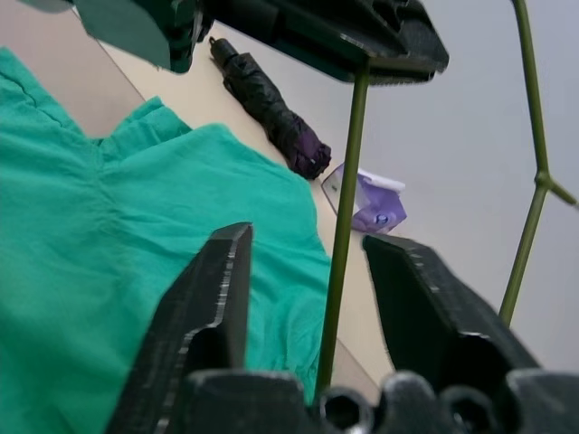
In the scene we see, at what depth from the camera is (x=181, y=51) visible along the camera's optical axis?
0.112 meters

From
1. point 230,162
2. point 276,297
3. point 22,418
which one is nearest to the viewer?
point 22,418

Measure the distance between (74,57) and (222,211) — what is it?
0.227 meters

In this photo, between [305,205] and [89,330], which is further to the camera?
[305,205]

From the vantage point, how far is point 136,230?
26.2 cm

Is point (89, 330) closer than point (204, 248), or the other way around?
point (204, 248)

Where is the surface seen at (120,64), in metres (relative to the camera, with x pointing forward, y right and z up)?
(0.417, -0.197, 0.179)

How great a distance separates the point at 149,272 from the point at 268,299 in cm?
10.0

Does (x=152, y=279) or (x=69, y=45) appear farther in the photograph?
(x=69, y=45)

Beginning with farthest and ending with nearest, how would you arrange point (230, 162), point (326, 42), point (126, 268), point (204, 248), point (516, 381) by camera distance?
1. point (230, 162)
2. point (126, 268)
3. point (326, 42)
4. point (204, 248)
5. point (516, 381)

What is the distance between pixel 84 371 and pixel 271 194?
26.8 cm

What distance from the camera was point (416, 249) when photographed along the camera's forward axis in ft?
0.266

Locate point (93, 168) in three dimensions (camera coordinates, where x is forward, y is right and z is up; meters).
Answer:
(0.272, -0.149, 0.036)

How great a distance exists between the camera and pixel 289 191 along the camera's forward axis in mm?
420

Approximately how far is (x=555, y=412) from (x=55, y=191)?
0.912 feet

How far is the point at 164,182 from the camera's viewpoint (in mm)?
314

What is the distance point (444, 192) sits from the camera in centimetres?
61.4

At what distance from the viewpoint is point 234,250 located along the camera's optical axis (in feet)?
0.262

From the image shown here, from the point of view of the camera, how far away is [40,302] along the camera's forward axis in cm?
17.6

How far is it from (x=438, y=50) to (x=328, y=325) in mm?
90

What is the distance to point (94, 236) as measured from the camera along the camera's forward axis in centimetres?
23.7

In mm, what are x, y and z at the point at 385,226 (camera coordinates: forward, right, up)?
(571, 158, -17)

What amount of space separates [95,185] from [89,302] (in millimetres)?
105
